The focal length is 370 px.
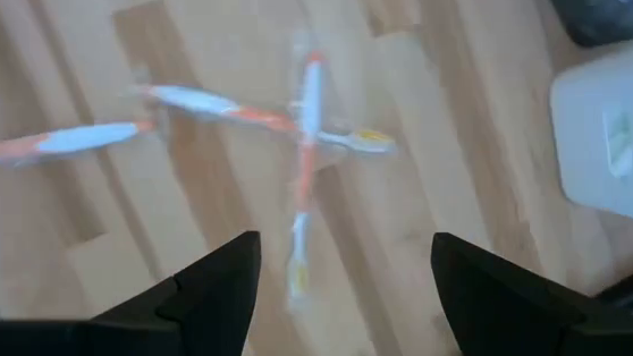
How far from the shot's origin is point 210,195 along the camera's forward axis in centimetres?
26.6

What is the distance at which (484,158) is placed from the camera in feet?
1.041

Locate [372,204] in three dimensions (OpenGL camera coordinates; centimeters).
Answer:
(4.5, -2.1, -29.5)

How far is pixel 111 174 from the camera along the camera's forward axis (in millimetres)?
251

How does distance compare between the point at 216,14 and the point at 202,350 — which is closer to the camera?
the point at 202,350

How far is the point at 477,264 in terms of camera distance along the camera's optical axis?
8.2cm

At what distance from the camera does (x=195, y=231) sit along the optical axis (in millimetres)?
265

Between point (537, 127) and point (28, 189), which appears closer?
point (28, 189)

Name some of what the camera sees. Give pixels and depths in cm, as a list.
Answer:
- crossed orange brushes (306, 126): 28.0 cm

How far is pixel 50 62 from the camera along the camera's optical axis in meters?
0.239

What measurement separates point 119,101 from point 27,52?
0.062 metres

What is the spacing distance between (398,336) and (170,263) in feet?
0.631

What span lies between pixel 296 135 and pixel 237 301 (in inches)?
8.02

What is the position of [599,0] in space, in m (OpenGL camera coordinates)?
(0.222, 0.139, -0.291)

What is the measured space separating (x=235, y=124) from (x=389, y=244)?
0.154 m

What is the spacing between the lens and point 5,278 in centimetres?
23.8

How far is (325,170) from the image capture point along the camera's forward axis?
0.935ft
